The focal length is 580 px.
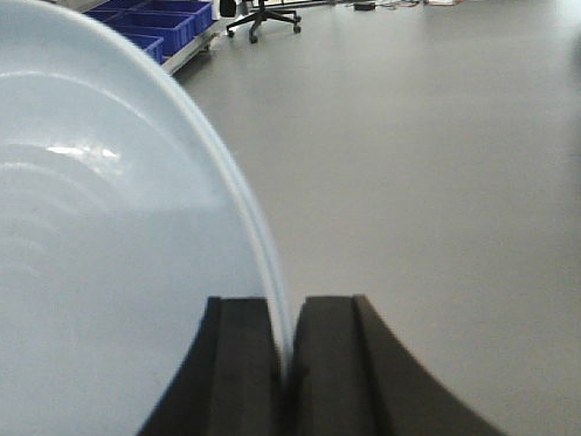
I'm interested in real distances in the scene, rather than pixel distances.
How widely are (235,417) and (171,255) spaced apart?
17.4cm

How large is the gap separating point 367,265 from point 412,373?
65.85 inches

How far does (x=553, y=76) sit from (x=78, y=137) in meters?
3.011

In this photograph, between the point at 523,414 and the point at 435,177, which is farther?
the point at 435,177

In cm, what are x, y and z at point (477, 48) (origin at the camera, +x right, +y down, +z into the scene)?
(109.6, -99.6, 336.9)

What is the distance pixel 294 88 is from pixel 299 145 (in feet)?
2.699

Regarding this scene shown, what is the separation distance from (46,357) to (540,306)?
1488 millimetres

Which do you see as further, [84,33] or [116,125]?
[116,125]

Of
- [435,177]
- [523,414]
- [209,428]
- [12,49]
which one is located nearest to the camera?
[209,428]

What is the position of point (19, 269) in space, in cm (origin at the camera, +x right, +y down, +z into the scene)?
(-9.0, 1.7, 19.3)

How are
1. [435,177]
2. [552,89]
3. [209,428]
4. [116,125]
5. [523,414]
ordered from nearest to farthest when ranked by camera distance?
1. [209,428]
2. [116,125]
3. [523,414]
4. [435,177]
5. [552,89]

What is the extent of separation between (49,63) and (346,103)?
2790mm

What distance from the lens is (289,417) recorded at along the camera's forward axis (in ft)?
0.302

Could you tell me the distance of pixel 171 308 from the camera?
0.215m

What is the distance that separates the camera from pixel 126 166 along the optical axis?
0.242 meters

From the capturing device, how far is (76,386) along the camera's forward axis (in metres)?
0.200

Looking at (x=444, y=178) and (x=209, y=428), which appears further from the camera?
(x=444, y=178)

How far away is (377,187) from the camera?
7.023 ft

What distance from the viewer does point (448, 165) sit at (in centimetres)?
219.9

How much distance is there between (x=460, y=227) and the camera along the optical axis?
1.844m

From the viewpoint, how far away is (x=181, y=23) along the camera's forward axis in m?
3.517

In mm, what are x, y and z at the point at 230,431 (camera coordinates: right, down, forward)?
(-8, 30, 83)

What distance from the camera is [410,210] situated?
196.7 cm
